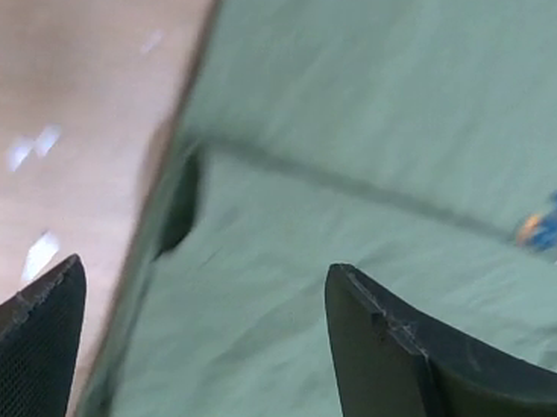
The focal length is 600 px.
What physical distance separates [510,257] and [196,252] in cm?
21.8

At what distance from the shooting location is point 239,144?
247mm

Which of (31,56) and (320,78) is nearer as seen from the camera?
(31,56)

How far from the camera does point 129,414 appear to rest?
0.864 feet

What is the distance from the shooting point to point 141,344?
25.4cm

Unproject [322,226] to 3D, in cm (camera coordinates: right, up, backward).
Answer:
(2.0, -0.9, -28.7)

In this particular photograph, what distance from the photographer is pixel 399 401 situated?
9.5 centimetres

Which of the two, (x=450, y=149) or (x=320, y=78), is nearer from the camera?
(x=320, y=78)

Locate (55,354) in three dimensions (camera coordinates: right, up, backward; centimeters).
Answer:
(-4.4, -2.9, -11.5)

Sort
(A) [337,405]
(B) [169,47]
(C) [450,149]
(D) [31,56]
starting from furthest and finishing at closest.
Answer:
(A) [337,405]
(C) [450,149]
(B) [169,47]
(D) [31,56]

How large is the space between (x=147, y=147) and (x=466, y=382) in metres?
0.172

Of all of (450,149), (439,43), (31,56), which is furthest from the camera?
(450,149)

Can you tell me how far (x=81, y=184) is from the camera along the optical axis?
21.5 cm

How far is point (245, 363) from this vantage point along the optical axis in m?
0.290

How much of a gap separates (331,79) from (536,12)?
0.431ft

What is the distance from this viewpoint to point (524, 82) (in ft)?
1.086

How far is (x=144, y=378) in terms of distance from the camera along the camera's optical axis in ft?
0.857

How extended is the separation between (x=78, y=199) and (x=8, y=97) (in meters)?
0.045

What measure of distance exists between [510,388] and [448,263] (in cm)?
28.6

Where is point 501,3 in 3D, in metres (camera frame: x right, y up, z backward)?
(0.109, 0.101, -0.301)

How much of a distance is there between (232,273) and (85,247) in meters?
0.070

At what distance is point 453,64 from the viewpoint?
0.976 ft
